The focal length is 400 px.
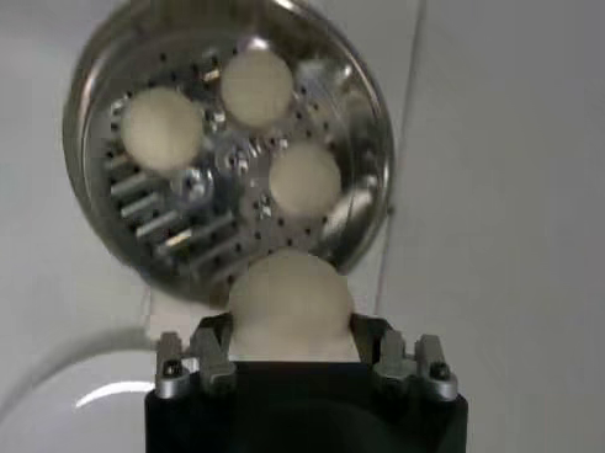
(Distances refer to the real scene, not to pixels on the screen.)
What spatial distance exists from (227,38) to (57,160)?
262 millimetres

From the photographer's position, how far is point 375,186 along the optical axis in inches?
15.29

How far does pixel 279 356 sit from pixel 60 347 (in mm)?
361

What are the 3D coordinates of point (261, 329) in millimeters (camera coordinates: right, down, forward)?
(-24, 59, 229)

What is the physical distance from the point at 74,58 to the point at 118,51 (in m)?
0.204

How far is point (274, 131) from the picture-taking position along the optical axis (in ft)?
1.412

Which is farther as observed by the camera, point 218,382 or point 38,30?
point 38,30

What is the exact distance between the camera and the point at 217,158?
16.00 inches

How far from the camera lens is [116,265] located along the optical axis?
1.605ft

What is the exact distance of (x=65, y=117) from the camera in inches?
11.76

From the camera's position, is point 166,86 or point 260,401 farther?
point 166,86

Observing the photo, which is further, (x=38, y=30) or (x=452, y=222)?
(x=452, y=222)

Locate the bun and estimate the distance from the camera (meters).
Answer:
[290,307], 0.230 meters

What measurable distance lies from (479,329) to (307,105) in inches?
17.30

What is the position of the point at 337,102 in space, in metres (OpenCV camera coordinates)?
(0.036, -0.134, 0.443)

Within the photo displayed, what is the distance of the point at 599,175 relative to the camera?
0.724m

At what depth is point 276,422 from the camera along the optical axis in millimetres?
129

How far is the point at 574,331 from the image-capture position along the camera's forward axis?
683mm
